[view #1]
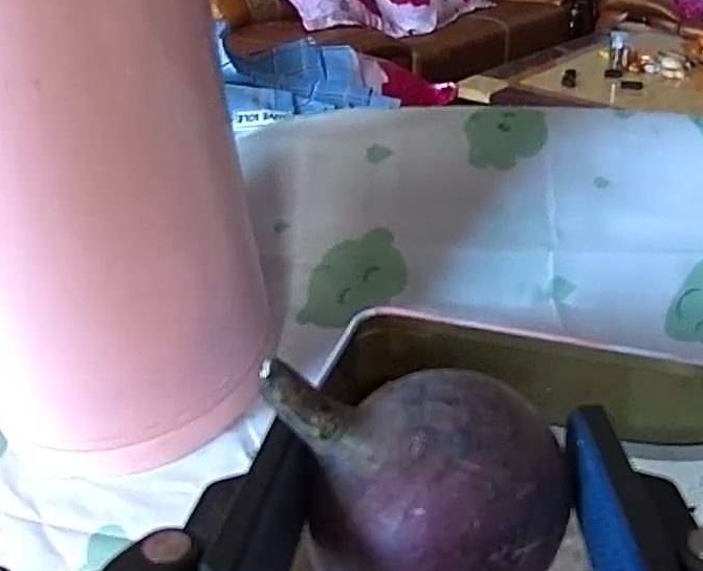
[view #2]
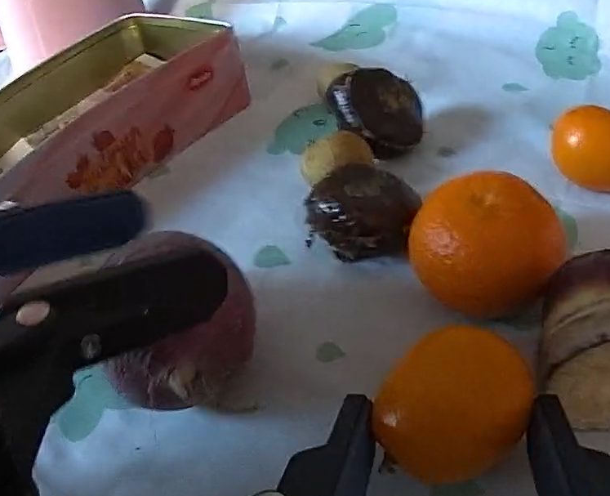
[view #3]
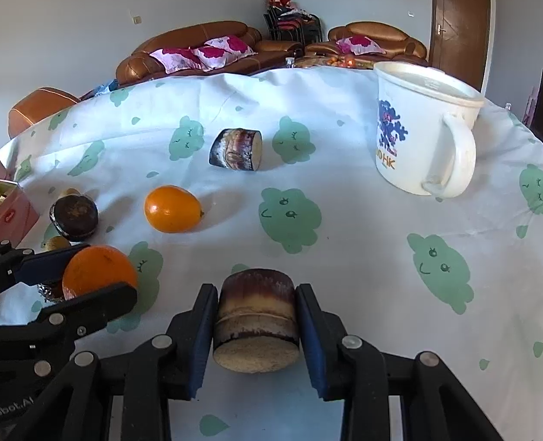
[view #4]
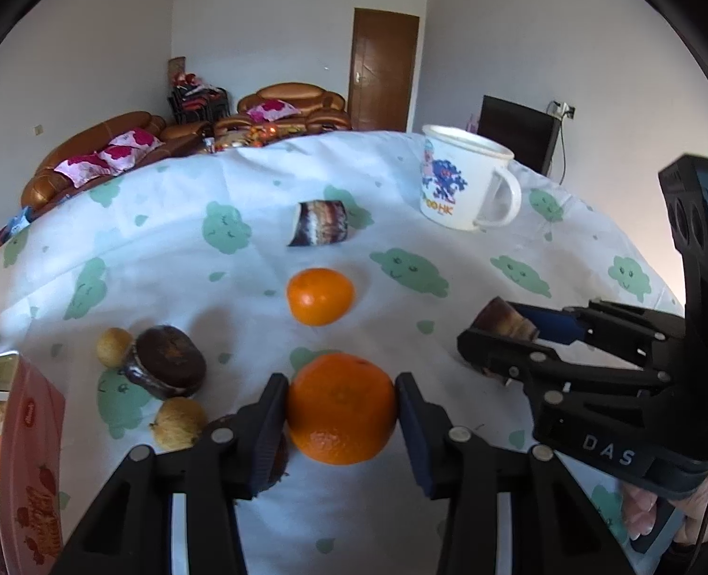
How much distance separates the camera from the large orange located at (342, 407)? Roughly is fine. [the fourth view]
It's about 9 centimeters away.
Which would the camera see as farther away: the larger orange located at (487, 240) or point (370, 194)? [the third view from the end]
Probably point (370, 194).
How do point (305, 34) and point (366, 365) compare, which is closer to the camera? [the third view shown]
Going with point (366, 365).
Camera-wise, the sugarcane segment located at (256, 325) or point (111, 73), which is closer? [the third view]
Looks like the sugarcane segment located at (256, 325).
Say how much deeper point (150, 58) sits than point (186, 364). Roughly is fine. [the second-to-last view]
Roughly 187 centimeters farther from the camera.
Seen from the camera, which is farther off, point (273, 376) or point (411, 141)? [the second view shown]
The farther one is point (411, 141).
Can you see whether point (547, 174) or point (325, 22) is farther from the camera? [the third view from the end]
My answer is point (325, 22).
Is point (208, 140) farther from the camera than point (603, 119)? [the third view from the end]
yes
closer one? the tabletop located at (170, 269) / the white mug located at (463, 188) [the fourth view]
Going with the tabletop.
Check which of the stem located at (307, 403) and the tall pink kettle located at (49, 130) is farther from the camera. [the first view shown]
Looks like the tall pink kettle.
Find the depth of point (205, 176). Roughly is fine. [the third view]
Point (205, 176) sits about 23 centimeters away.
